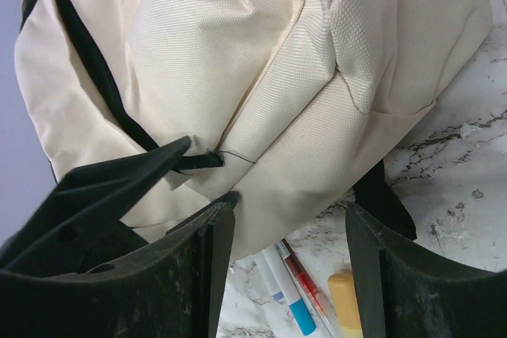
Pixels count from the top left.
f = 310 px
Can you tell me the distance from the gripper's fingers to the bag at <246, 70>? Around 2.8 inches to the bag at <246, 70>.
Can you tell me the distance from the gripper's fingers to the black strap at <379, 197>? Around 3.0 inches to the black strap at <379, 197>.
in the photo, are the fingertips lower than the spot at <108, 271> No.
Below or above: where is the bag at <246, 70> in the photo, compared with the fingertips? The bag at <246, 70> appears above the fingertips in the photo.
